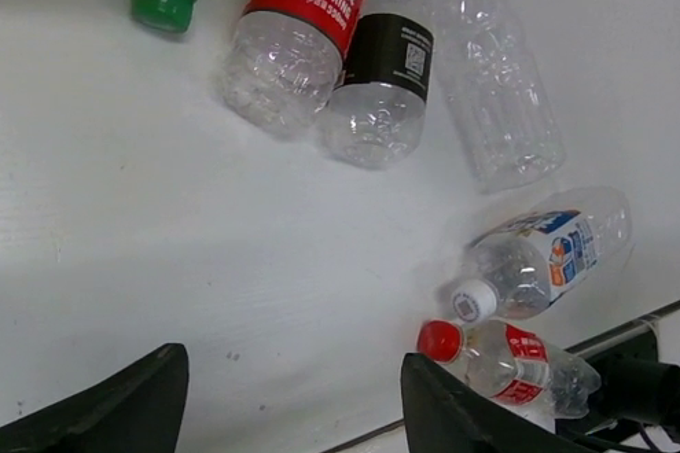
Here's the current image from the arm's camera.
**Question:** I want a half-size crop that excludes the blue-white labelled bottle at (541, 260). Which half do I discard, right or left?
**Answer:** Right.

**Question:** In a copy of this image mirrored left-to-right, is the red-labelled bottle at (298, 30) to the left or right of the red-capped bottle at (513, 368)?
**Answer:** Right.

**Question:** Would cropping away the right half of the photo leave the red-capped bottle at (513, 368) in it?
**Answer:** No.

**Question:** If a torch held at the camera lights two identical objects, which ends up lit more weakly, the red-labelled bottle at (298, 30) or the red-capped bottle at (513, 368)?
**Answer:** The red-capped bottle.

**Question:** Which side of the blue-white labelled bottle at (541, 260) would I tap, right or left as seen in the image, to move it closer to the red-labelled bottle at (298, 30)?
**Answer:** Right.

